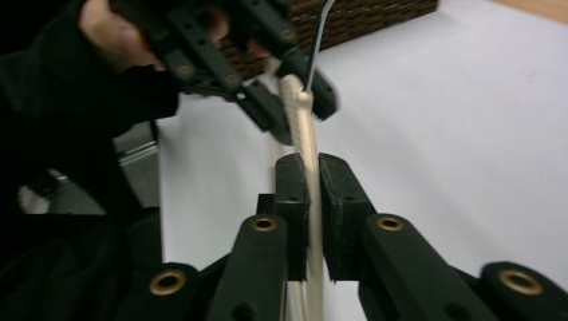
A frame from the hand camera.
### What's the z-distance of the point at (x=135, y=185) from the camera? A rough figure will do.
Approx. 130 centimeters

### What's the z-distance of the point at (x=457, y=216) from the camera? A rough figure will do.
Approx. 22 centimeters

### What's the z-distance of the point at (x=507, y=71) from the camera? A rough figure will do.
Approx. 31 centimeters

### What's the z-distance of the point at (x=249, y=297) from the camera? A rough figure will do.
Approx. 5 centimeters

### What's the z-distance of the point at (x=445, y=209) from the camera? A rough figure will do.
Approx. 22 centimeters

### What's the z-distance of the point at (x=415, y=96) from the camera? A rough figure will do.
Approx. 31 centimeters

